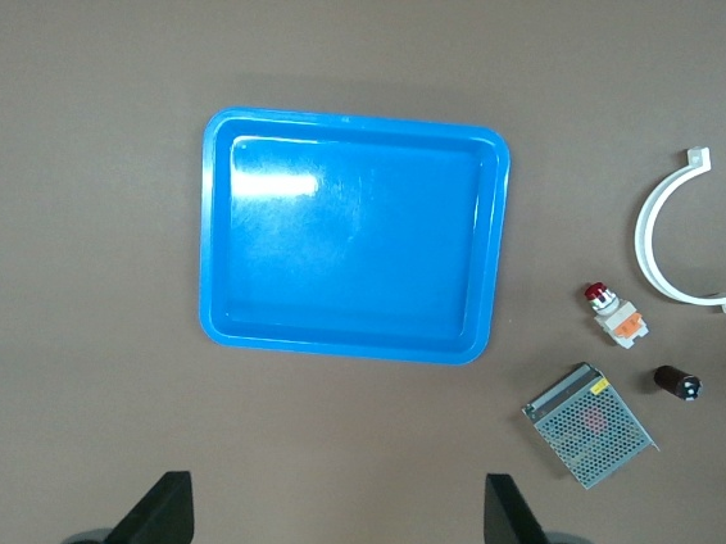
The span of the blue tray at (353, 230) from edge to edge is 334 mm.
